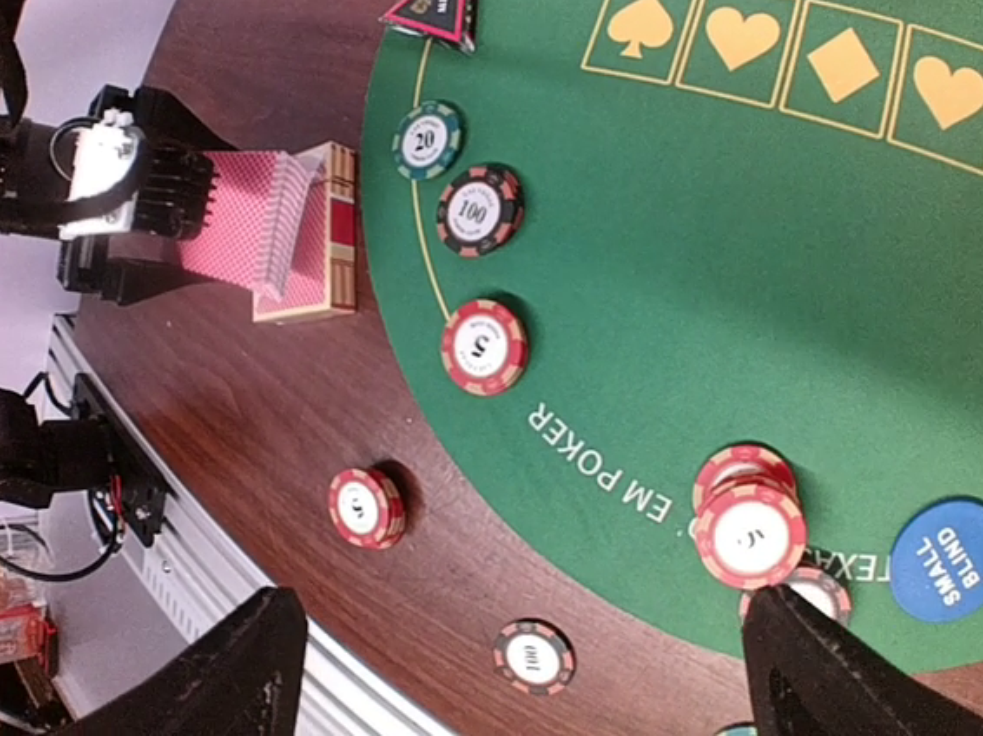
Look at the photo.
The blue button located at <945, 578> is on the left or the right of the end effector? right
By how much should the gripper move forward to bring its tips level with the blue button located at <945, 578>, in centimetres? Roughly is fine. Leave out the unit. 5
